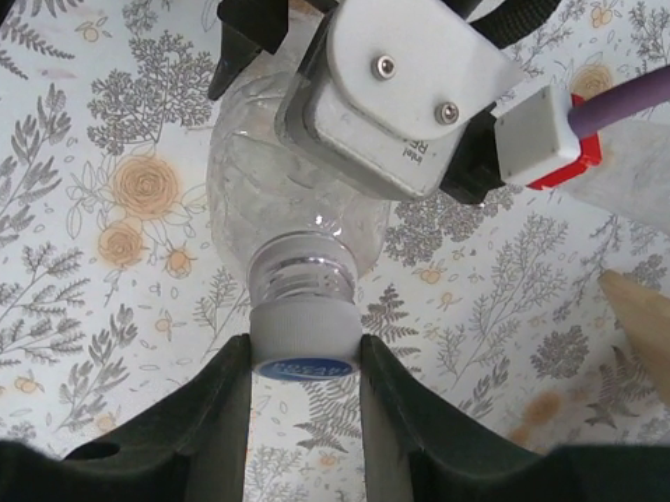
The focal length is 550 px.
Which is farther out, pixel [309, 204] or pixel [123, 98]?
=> Between pixel [309, 204] and pixel [123, 98], the one lying at greater depth is pixel [123, 98].
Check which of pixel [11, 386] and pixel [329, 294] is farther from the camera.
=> As for pixel [11, 386] and pixel [329, 294], the farther away is pixel [11, 386].
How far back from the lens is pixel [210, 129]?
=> In camera coordinates, pixel [210, 129] has a depth of 0.342 m.
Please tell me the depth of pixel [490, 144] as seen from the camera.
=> The z-distance from the camera to pixel [490, 144] is 0.144 m.
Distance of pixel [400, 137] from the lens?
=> The image puts pixel [400, 137] at a depth of 0.136 m.
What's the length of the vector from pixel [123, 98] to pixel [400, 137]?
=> The vector from pixel [123, 98] to pixel [400, 137] has a length of 0.239 m.
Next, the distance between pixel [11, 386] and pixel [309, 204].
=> Pixel [11, 386] and pixel [309, 204] sit about 0.303 m from each other.
